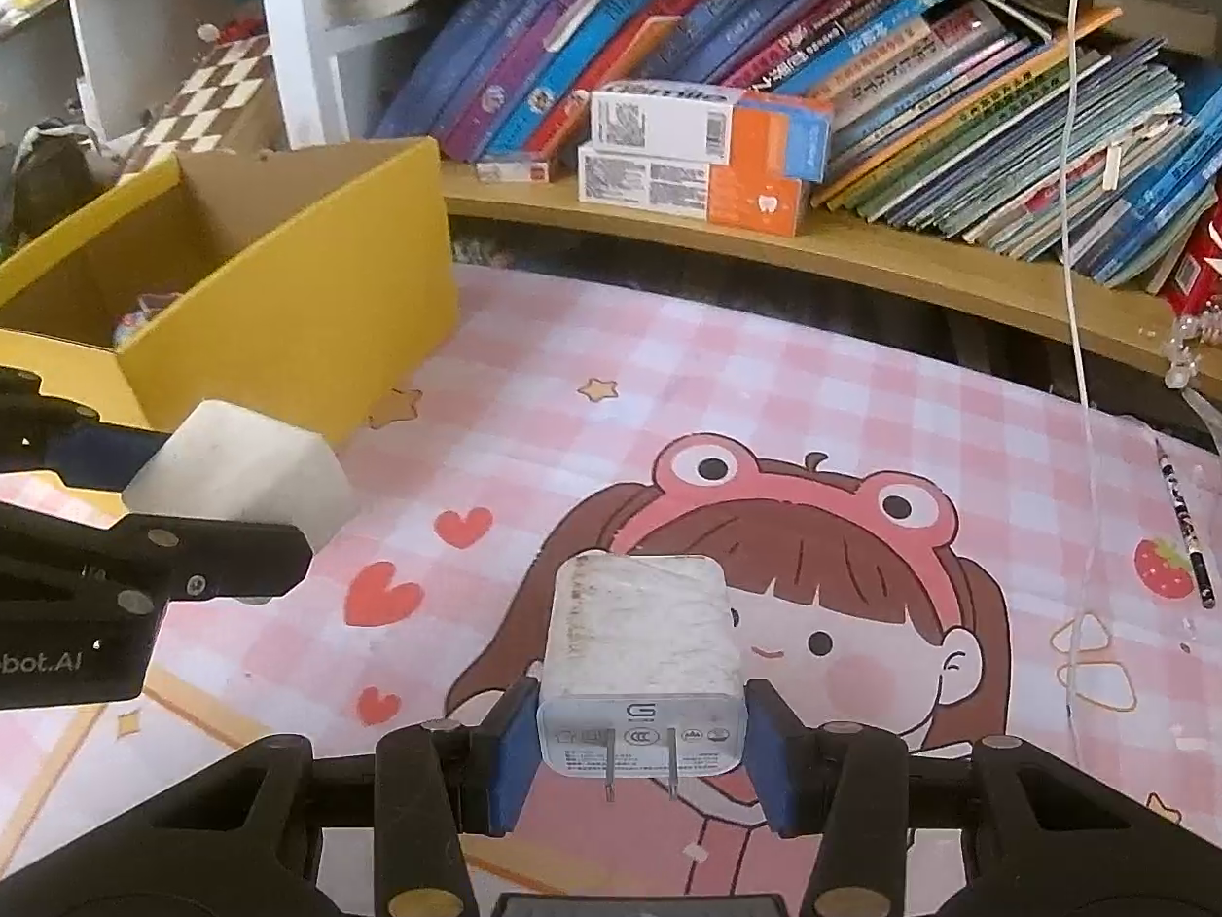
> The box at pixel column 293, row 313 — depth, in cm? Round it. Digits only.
28
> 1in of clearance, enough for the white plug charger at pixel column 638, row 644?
No
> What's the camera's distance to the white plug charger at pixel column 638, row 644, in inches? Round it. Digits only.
6
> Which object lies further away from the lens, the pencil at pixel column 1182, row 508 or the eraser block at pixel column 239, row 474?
pencil
